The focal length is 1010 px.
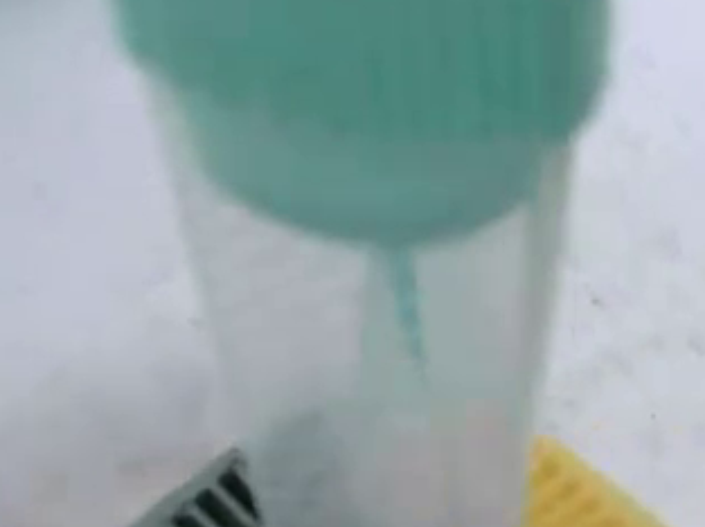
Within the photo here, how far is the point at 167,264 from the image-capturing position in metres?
0.330

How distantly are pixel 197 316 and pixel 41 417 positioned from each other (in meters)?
0.051

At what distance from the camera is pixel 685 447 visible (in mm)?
266

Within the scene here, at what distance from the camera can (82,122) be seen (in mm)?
384

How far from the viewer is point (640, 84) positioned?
0.369m

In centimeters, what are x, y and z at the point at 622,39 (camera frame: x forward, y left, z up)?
(38.7, -10.5, 8.8)

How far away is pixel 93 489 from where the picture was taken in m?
0.278

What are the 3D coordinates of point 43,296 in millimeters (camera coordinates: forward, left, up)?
(327, 96, -10)

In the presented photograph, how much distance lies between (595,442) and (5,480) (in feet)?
0.518

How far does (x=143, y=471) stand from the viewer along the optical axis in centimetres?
28.0

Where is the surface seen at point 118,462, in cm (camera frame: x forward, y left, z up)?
(28.3, 6.3, -5.3)

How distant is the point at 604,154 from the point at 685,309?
0.234 ft

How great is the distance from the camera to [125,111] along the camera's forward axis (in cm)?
38.5

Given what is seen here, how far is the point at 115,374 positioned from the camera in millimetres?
303

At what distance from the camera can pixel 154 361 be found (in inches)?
12.01
